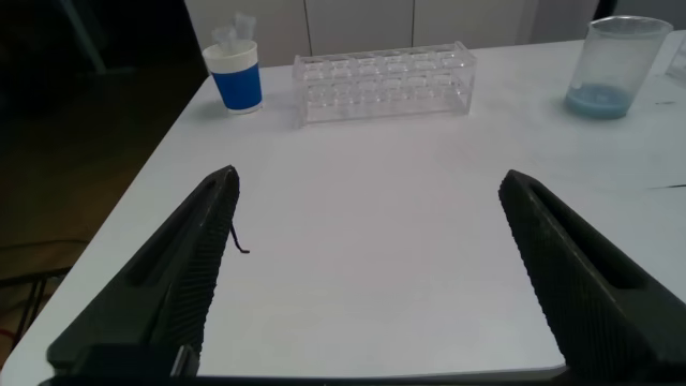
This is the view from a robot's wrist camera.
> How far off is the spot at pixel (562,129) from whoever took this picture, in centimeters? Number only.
43
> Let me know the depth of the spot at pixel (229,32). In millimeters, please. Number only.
481
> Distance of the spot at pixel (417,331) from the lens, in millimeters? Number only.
250
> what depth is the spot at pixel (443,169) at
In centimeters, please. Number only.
39
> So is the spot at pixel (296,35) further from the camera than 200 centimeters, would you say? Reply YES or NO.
NO
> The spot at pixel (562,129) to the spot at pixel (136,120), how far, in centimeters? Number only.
251
